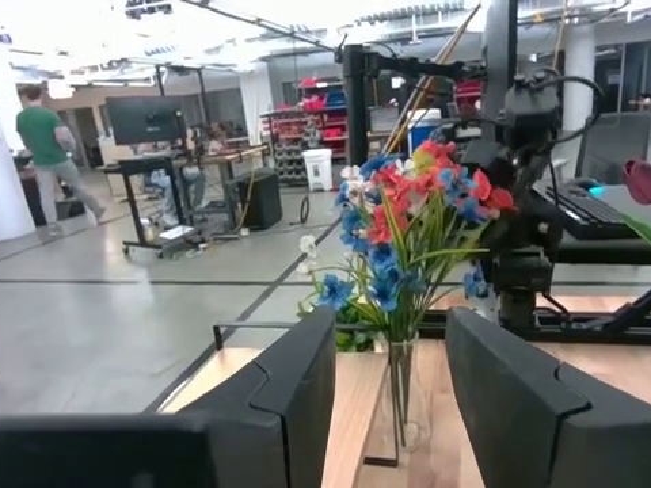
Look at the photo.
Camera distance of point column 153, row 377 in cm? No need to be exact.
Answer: 230
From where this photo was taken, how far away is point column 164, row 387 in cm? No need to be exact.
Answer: 220
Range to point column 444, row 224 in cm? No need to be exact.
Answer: 47
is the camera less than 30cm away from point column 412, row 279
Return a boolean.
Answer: False
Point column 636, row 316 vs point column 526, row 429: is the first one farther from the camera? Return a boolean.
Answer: True
